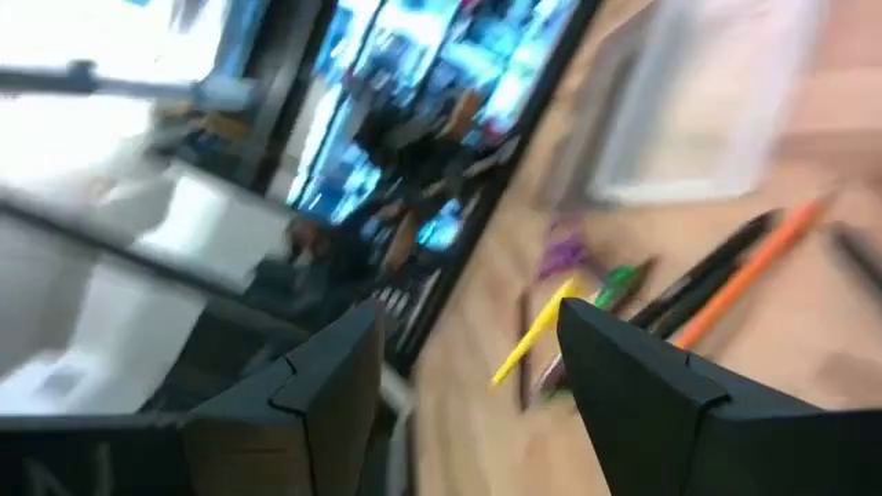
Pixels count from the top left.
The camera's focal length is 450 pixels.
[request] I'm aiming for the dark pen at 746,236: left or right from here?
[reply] right
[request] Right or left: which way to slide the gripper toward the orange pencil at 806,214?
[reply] right
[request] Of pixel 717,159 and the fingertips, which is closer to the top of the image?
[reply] pixel 717,159
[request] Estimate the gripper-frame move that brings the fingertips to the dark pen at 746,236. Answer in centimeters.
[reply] right: 16.5 cm, then down: 2.8 cm, then forward: 14.6 cm
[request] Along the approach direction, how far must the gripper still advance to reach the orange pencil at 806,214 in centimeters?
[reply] 12.7 cm
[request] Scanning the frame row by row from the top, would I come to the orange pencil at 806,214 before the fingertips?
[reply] yes
